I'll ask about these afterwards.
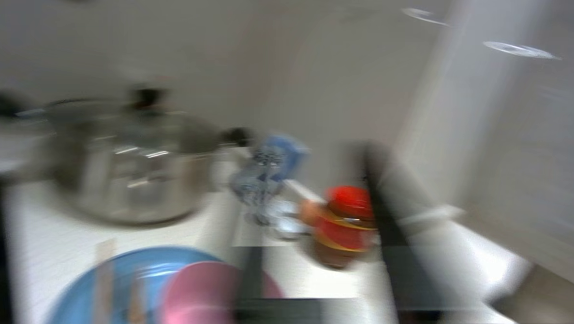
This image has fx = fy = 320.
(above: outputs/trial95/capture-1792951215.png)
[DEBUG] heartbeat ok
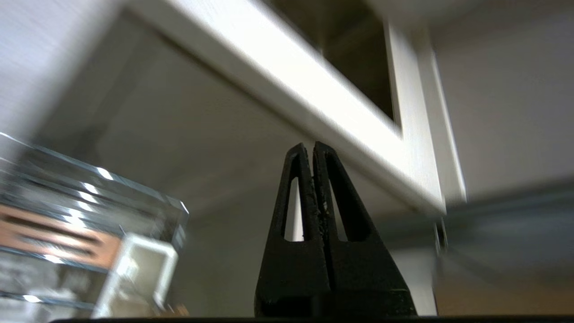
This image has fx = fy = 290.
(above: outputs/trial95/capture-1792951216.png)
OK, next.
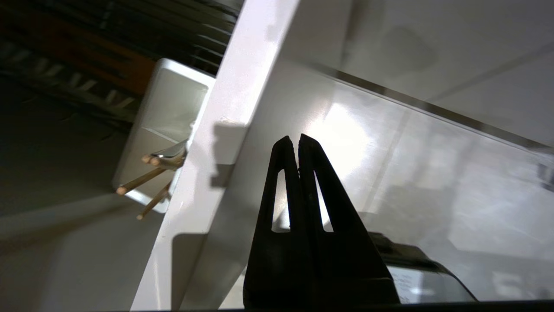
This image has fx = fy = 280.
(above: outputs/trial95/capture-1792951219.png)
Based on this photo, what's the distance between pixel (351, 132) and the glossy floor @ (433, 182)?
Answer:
285 mm
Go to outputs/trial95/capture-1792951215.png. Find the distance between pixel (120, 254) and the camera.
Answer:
348 mm
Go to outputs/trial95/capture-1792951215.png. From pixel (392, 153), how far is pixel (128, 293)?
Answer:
416 mm
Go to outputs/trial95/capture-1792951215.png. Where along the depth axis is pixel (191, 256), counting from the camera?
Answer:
387 mm
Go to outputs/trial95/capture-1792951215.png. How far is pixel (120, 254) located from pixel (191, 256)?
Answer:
79 mm
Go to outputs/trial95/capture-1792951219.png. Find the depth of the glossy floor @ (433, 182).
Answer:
837 mm
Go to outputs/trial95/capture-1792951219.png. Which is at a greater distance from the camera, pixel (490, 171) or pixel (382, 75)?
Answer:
pixel (490, 171)
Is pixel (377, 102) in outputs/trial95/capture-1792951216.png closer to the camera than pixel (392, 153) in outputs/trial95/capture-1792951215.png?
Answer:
nope
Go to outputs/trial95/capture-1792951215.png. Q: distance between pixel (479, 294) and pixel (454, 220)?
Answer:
204 mm
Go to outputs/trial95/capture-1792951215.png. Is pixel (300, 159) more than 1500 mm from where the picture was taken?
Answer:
nope
